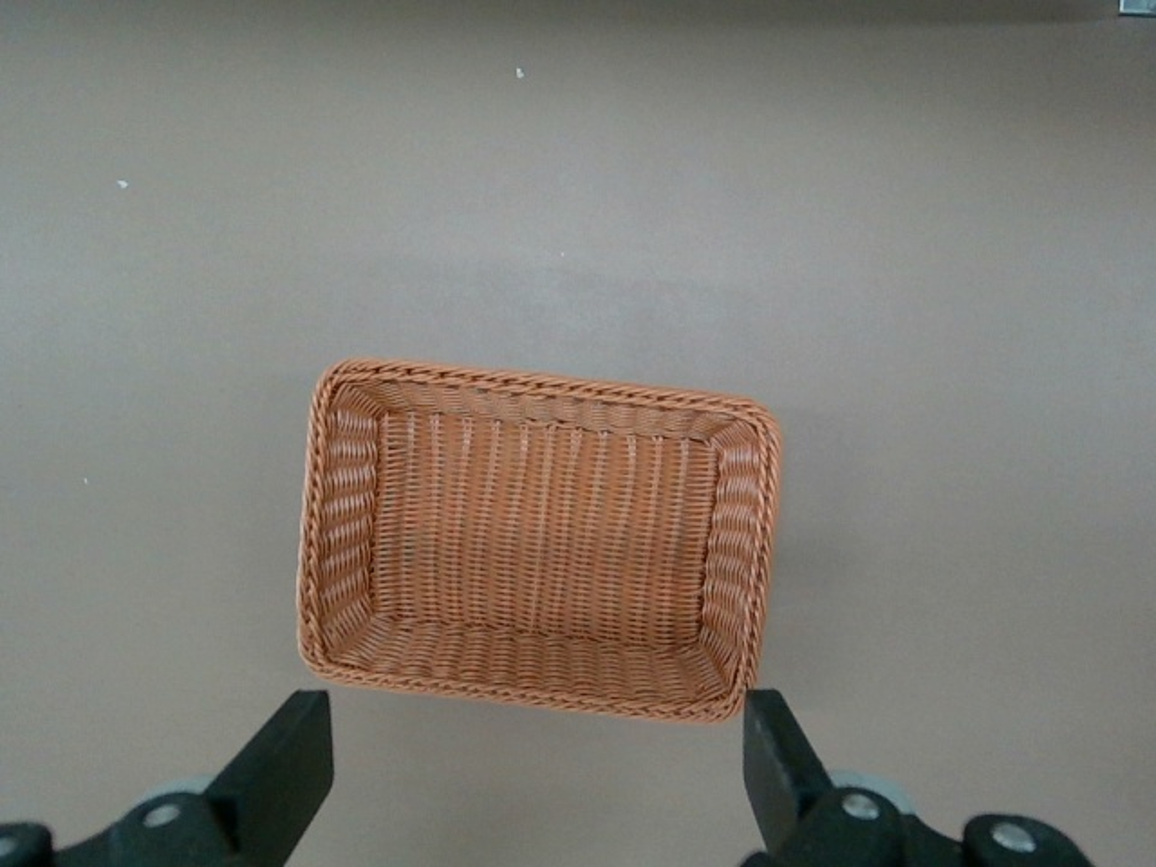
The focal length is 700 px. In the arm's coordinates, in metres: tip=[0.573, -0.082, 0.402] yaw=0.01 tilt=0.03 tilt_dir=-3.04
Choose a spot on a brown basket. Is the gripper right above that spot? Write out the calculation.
Brown basket: at (544, 383)
Spot straight below the gripper: (584, 472)
Gap right in the image ~ -0.024 m
Gap up in the image ~ 0.073 m
Image right, in the arm's axes = (cos(yaw), sin(yaw)) = (cos(0.01), sin(0.01)) = (1.000, 0.010)
Image up, in the arm's axes = (-sin(yaw), cos(yaw)) = (-0.010, 1.000)
Move = gap right * image right + gap up * image up = -0.024 * (1.000, 0.010) + 0.073 * (-0.010, 1.000) = (-0.025, 0.073) m
Goal = tip + move = (0.573, -0.082) + (-0.025, 0.073) = (0.548, -0.009) m
Length of the move = sqrt((-0.025)**2 + 0.073**2) = 0.077 m
Lined up (within 0.02 m)? 0.077 >= 0.02, so no
